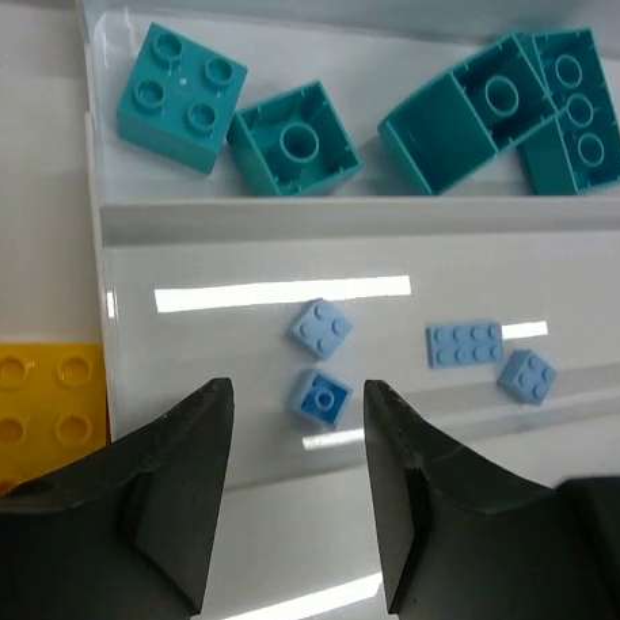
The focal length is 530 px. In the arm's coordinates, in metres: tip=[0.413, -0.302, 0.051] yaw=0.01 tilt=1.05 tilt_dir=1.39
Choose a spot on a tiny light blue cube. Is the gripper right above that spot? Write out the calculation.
Tiny light blue cube: at (527, 379)
Where the gripper would land: (278, 393)
Error right in the image ~ 0.094 m
Error up in the image ~ 0.005 m
Image right, in the arm's axes = (cos(yaw), sin(yaw)) = (cos(0.01), sin(0.01)) = (1.000, 0.010)
Image up, in the arm's axes = (-sin(yaw), cos(yaw)) = (-0.010, 1.000)
Move = error right * image right + error up * image up = 0.094 * (1.000, 0.010) + 0.005 * (-0.010, 1.000) = (0.094, 0.006) m
Target = tip + move = (0.413, -0.302) + (0.094, 0.006) = (0.507, -0.296) m
Distance to move = sqrt(0.094**2 + 0.006**2) = 0.094 m
Lined up (within 0.02 m)? 0.094 >= 0.02, so no
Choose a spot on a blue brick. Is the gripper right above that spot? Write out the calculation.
Blue brick: at (177, 107)
Where the gripper would land: (278, 393)
Error right in the image ~ -0.037 m
Error up in the image ~ 0.084 m
Image right, in the arm's axes = (cos(yaw), sin(yaw)) = (cos(0.01), sin(0.01)) = (1.000, 0.010)
Image up, in the arm's axes = (-sin(yaw), cos(yaw)) = (-0.010, 1.000)
Move = error right * image right + error up * image up = -0.037 * (1.000, 0.010) + 0.084 * (-0.010, 1.000) = (-0.038, 0.084) m
Target = tip + move = (0.413, -0.302) + (-0.038, 0.084) = (0.375, -0.218) m
Distance to move = sqrt((-0.038)**2 + 0.084**2) = 0.092 m
Lined up (within 0.02 m)? 0.092 >= 0.02, so no
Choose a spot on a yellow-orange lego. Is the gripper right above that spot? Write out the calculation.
Yellow-orange lego: at (44, 390)
Where the gripper would land: (278, 393)
Error right in the image ~ -0.070 m
Error up in the image ~ 0.001 m
Image right, in the arm's axes = (cos(yaw), sin(yaw)) = (cos(0.01), sin(0.01)) = (1.000, 0.010)
Image up, in the arm's axes = (-sin(yaw), cos(yaw)) = (-0.010, 1.000)
Move = error right * image right + error up * image up = -0.070 * (1.000, 0.010) + 0.001 * (-0.010, 1.000) = (-0.070, 0.000) m
Target = tip + move = (0.413, -0.302) + (-0.070, 0.000) = (0.343, -0.302) m
Distance to move = sqrt((-0.070)**2 + 0.000**2) = 0.070 m
Lined up (within 0.02 m)? 0.070 >= 0.02, so no
